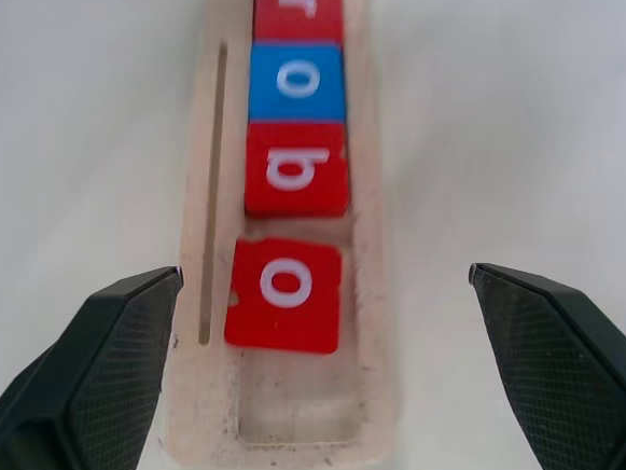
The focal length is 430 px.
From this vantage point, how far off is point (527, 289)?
3 inches
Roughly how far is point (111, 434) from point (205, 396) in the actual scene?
2 inches
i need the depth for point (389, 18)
7 inches
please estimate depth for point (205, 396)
5 inches
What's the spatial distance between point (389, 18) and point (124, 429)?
7 inches
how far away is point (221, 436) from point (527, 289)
3 inches
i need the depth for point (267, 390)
5 inches
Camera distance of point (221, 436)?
5 inches
